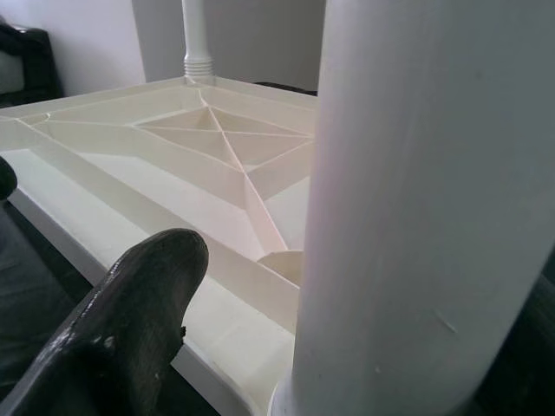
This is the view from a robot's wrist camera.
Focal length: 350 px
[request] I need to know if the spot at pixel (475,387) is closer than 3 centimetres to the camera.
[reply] no
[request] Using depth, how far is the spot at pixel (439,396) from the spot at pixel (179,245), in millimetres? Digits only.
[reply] 61
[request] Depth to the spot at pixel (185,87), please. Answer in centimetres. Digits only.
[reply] 47.0
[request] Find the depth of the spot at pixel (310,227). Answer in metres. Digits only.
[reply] 0.061
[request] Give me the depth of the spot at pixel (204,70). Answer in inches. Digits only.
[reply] 19.3
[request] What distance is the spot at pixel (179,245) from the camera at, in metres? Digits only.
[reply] 0.083
